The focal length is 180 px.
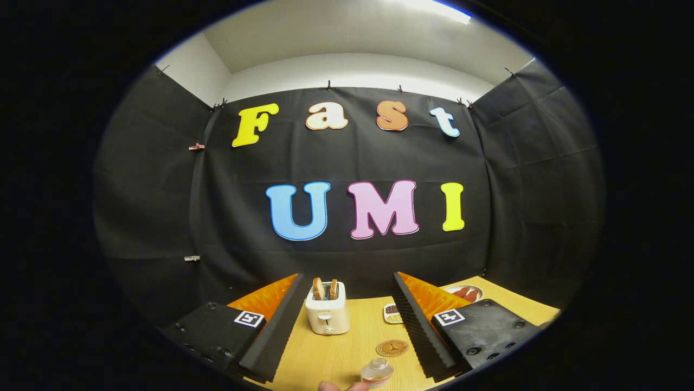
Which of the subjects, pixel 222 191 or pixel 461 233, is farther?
pixel 461 233

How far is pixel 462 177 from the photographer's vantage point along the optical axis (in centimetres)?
91.3

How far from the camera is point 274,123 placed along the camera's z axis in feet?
2.641

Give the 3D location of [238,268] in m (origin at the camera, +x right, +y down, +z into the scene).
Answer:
(-0.557, 0.372, 0.691)

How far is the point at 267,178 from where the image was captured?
2.505ft

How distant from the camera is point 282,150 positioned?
79.1 centimetres

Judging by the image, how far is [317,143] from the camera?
818mm

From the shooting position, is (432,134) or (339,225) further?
(432,134)

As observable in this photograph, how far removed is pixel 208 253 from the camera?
2.189 feet

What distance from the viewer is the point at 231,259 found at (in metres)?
0.691

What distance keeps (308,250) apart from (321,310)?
0.383m

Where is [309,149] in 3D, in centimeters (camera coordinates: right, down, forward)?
(-20.3, -29.7, 80.8)

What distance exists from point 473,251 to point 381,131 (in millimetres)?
971

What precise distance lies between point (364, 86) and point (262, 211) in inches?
43.34

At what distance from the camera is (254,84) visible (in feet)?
2.851

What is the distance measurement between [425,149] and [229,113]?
4.021ft

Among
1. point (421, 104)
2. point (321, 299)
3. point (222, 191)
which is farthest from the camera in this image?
point (421, 104)
